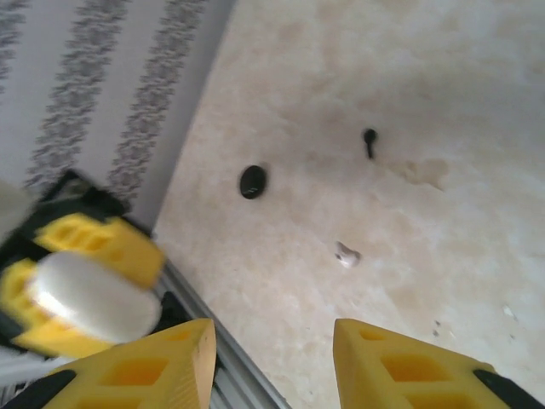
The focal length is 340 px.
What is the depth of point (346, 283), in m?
0.342
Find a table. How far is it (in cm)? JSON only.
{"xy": [443, 85], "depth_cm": 31.0}
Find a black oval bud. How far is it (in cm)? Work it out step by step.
Position in the image: (252, 182)
Edge pixels: (246, 199), (259, 166)
Span in the image = sqrt((259 - 246)^2 + (199 - 166)^2) = 35 px
Real span ≈ 4.9 cm
Depth = focal length * real span / span in the image = 340 * 4.9 / 35 = 47.6 cm
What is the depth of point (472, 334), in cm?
25.0
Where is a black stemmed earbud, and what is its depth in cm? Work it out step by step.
Position in the image: (370, 139)
Edge pixels: (366, 153), (370, 128)
Span in the image = sqrt((370 - 366)^2 + (153 - 128)^2) = 25 px
Real span ≈ 2.7 cm
Depth = focal length * real span / span in the image = 340 * 2.7 / 25 = 36.7 cm
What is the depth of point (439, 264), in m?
0.279
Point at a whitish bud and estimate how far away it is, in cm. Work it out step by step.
Position in the image: (347, 254)
Edge pixels: (336, 250), (358, 263)
Span in the image = sqrt((358 - 336)^2 + (263 - 250)^2) = 26 px
Real span ≈ 2.6 cm
Depth = focal length * real span / span in the image = 340 * 2.6 / 26 = 34.0 cm
